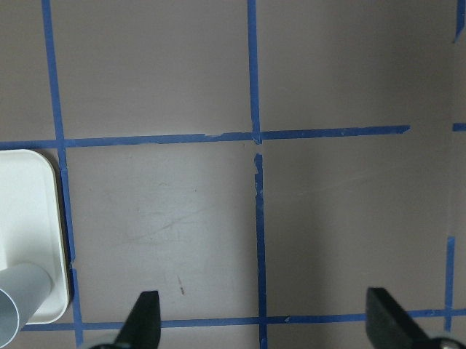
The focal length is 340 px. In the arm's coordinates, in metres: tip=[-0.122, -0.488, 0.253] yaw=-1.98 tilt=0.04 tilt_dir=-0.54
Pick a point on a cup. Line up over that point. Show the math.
Cup: at (25, 283)
Spot straight below the gripper: (245, 205)
Error right in the picture ≈ -0.254 m
Error up in the picture ≈ -0.075 m
Picture right, in the arm's axes = (cos(yaw), sin(yaw)) = (cos(-1.98), sin(-1.98)) = (-0.398, -0.917)
Picture up, in the arm's axes = (-sin(yaw), cos(yaw)) = (0.917, -0.398)
Move = error right * picture right + error up * picture up = -0.254 * (-0.398, -0.917) + (-0.075) * (0.917, -0.398) = (0.032, 0.263) m
New position = tip + move = (-0.122, -0.488) + (0.032, 0.263) = (-0.090, -0.225) m
Length of the move = sqrt(0.032^2 + 0.263^2) = 0.265 m
Lined up before the move (within 0.02 m)? 0.265 >= 0.02, so no
